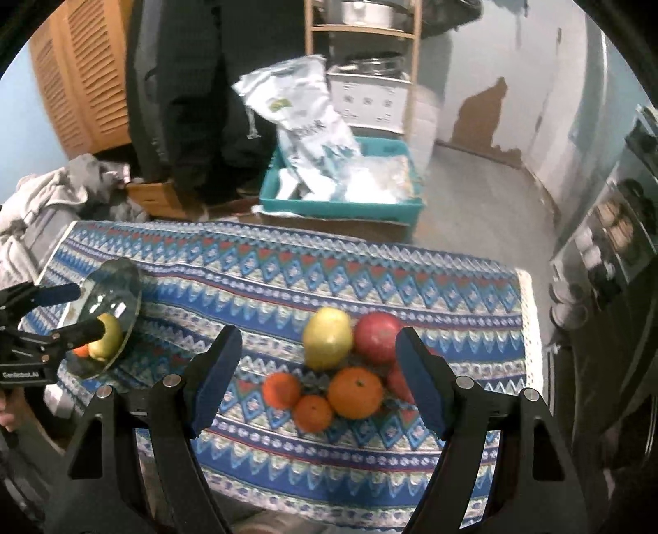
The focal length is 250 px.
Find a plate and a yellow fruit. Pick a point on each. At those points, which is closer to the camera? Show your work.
Plate: pixel (113, 290), depth ~ 38.4 cm
Yellow fruit: pixel (327, 338), depth ~ 28.1 cm
Depths: 28.1 < 38.4
Closer to the camera: yellow fruit
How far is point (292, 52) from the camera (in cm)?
48.4
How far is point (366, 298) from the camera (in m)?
0.37
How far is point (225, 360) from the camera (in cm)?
9.0
